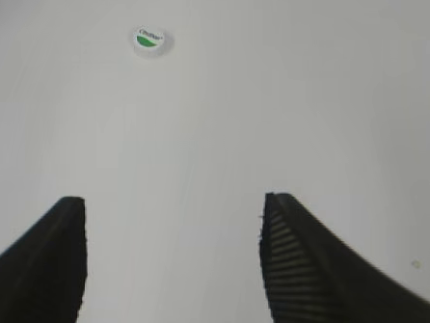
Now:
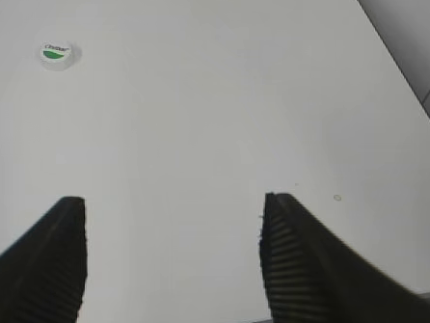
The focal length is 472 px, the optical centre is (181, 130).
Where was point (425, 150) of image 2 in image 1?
out of view
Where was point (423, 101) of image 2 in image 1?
out of view
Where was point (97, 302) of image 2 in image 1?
[135, 312]
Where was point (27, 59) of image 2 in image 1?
[119, 39]
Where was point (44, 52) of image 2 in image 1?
[138, 37]
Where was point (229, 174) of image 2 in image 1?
hidden
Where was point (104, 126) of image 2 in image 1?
[179, 130]
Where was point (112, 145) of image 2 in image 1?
[182, 151]
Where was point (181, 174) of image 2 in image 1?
[245, 200]
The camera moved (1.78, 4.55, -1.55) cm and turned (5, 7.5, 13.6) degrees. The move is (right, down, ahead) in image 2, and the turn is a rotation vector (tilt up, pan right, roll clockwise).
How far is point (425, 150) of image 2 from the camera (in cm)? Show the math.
In image 1: out of view, so can't triangulate
Estimated depth ~ 42.1 cm
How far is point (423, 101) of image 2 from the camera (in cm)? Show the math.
In image 1: out of view, so can't triangulate
Estimated depth ~ 49.9 cm
